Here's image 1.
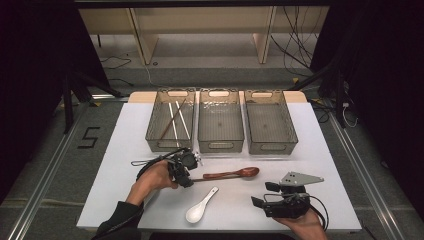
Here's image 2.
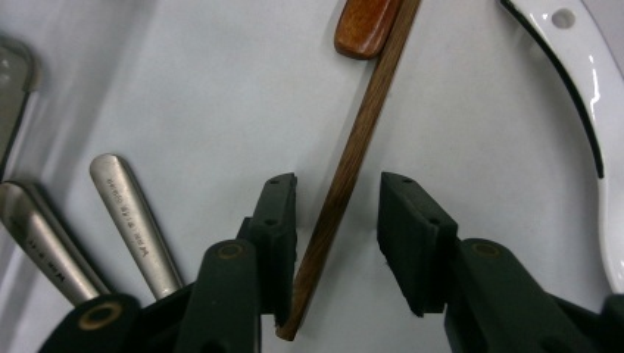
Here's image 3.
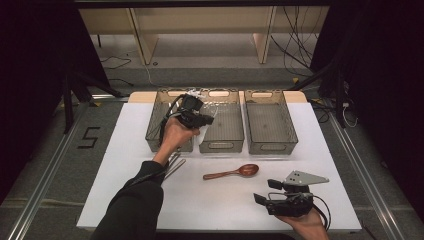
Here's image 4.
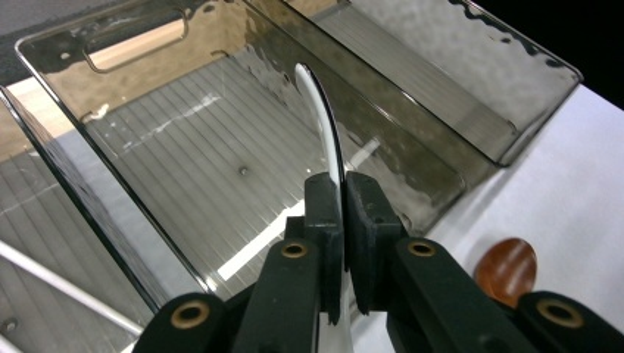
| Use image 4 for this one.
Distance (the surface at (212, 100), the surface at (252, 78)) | 47 mm |
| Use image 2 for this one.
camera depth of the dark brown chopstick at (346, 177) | 110 mm |
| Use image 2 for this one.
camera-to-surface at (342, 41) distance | 101 mm |
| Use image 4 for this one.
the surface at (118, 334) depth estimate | 197 mm |
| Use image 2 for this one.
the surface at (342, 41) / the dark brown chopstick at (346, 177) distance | 44 mm |
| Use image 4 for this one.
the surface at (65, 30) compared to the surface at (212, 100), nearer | the surface at (65, 30) |
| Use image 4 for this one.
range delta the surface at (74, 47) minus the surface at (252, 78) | -89 mm |
